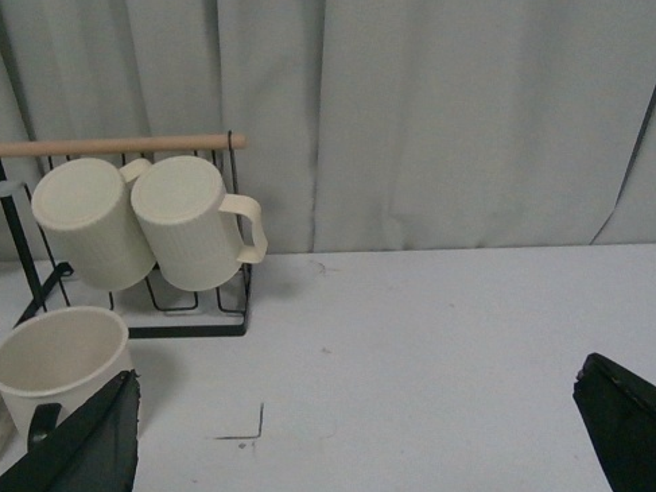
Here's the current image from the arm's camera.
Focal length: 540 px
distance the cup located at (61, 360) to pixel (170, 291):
156 mm.
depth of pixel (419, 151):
568 mm.
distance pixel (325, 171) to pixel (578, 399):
481 mm.
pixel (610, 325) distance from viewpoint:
539 mm.
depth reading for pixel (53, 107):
524 mm.
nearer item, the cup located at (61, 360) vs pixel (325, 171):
The cup located at (61, 360).
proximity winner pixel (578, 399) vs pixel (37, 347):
Pixel (578, 399).
